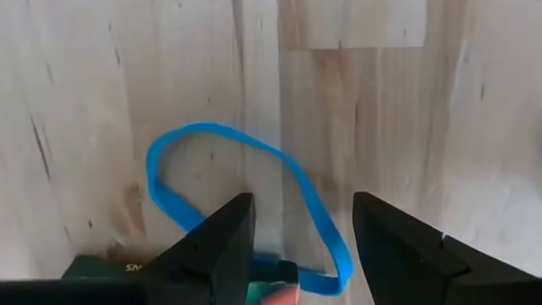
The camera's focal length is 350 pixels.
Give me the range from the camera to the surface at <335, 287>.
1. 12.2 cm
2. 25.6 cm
1.
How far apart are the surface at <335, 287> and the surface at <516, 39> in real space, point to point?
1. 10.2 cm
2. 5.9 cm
1.
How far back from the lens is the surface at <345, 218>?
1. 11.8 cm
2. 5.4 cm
1.
